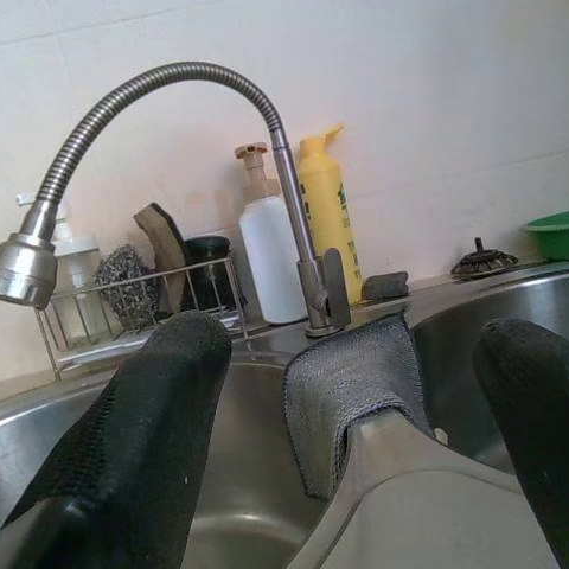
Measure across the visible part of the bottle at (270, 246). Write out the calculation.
True size ≈ 19.0 cm
Edges: (245, 146), (289, 321)
Size in the image = √((289 − 245)² + (321 − 146)²) = 180 px
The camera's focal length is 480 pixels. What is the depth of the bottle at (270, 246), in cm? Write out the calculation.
Depth = focal length × true size / size in the image = 480 × 19.0 / 180 = 50.7 cm
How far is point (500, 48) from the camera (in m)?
0.57
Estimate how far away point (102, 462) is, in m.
0.06
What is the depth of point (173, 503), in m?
0.07
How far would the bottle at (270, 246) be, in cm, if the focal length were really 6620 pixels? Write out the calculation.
Depth = focal length × true size / size in the image = 6620 × 19.0 / 180 = 698.8 cm
